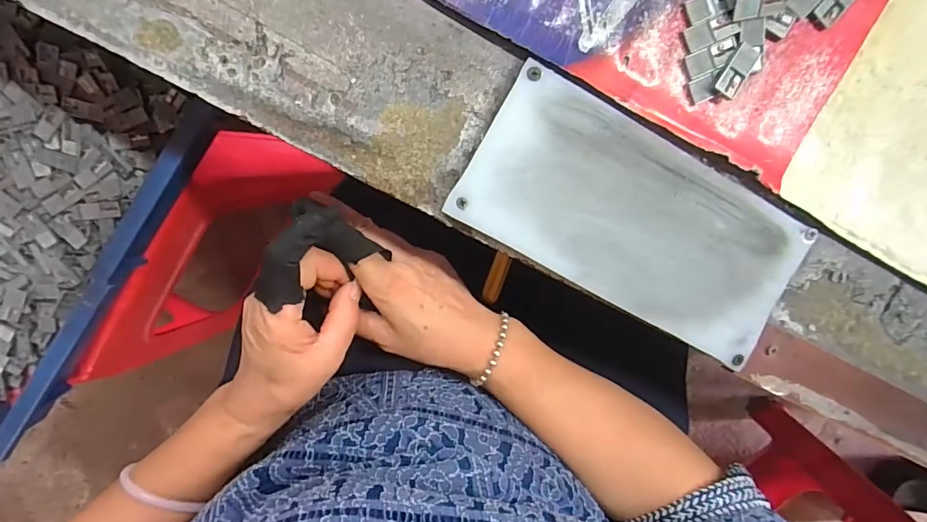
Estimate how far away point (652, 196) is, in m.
0.263
